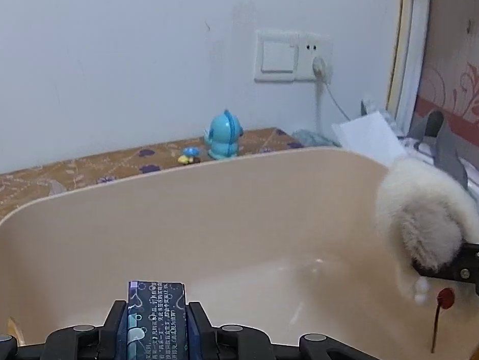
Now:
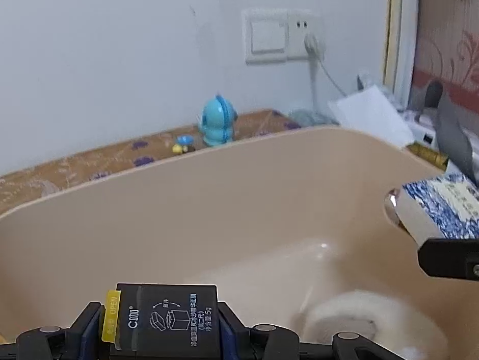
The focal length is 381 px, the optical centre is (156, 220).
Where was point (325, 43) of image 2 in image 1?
[332, 66]
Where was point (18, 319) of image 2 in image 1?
[29, 311]
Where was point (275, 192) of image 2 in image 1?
[277, 206]
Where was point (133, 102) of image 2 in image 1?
[143, 111]
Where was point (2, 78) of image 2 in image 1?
[19, 77]
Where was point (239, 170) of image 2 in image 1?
[245, 182]
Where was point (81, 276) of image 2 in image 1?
[89, 271]
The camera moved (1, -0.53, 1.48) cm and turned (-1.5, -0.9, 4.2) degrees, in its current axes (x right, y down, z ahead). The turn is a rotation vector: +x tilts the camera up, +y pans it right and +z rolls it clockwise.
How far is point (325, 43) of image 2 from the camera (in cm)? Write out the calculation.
Same point in image 1: (332, 66)
Lens distortion: too large to triangulate
Depth by eye ≈ 60.1 cm
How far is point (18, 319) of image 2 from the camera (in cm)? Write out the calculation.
Same point in image 1: (29, 311)
Lens distortion: too large to triangulate
Depth by eye ≈ 21.9 cm
